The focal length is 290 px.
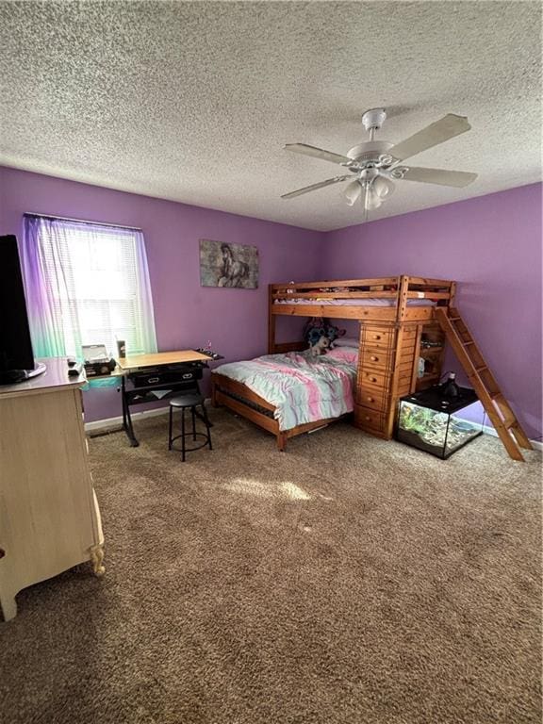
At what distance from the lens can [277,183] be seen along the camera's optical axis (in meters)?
2.88

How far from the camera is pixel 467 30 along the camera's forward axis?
1.21m

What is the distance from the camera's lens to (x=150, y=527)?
1917 mm

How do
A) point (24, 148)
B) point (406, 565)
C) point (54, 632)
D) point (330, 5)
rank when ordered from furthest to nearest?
1. point (24, 148)
2. point (406, 565)
3. point (54, 632)
4. point (330, 5)

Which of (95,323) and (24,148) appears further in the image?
(95,323)

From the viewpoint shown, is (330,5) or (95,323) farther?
(95,323)

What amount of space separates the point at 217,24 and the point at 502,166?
8.29ft

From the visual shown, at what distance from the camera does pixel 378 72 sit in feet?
4.71

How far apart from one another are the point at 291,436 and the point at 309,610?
63.1 inches

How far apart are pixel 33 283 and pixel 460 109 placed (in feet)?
11.9

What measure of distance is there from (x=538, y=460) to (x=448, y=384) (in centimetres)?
101

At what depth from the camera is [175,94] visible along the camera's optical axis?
5.33ft

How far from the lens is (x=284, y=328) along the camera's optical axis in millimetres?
4789

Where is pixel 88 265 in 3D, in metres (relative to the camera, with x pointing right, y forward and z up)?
(-1.91, 3.05, 1.01)

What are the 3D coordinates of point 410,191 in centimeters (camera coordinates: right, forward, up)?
(143, 303, 175)

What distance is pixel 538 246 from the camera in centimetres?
283

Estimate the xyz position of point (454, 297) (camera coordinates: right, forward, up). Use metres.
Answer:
(2.16, 3.46, 0.76)

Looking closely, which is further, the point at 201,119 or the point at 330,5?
the point at 201,119

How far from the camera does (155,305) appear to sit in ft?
11.5

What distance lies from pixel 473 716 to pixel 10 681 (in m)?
1.74

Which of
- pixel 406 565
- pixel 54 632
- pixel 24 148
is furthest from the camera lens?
pixel 24 148

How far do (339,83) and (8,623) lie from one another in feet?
10.0

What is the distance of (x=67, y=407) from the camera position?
134cm
